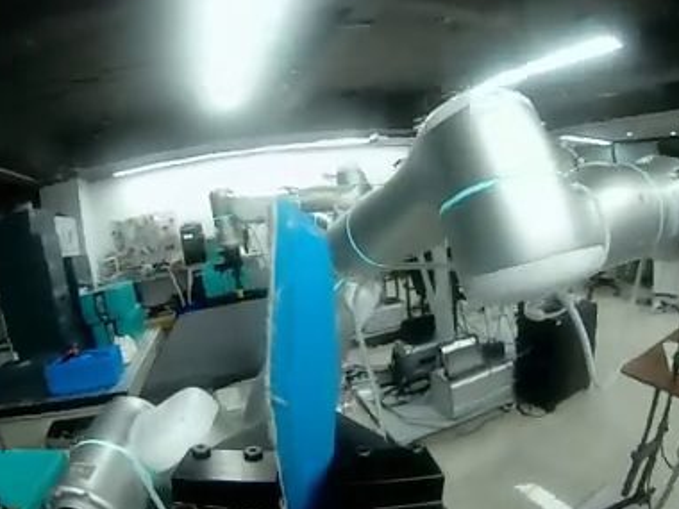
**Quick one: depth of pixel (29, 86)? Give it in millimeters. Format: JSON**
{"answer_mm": 2250}

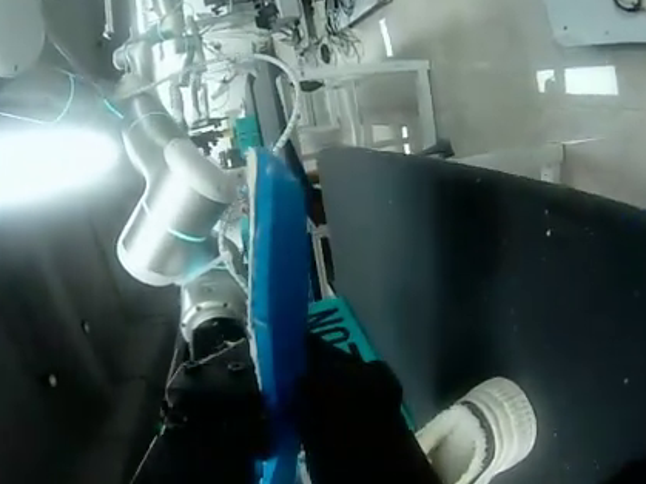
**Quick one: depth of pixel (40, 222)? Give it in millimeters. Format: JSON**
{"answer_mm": 2011}

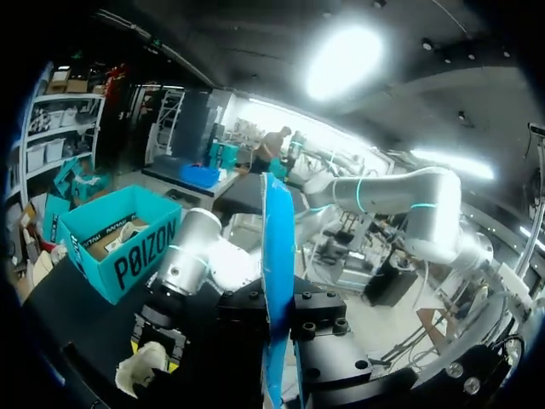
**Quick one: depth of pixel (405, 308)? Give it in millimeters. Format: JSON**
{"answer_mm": 1812}

